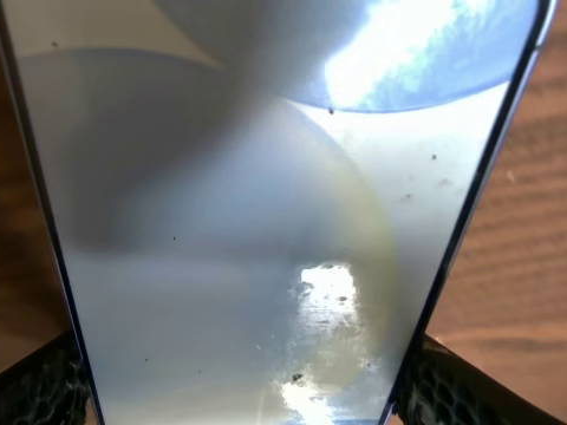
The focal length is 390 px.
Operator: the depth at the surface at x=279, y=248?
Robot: approximately 6.8 cm
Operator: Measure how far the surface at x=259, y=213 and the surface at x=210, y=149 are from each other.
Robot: approximately 1.3 cm
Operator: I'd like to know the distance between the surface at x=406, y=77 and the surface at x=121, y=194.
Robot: approximately 4.7 cm
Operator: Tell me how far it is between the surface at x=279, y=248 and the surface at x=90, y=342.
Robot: approximately 4.4 cm
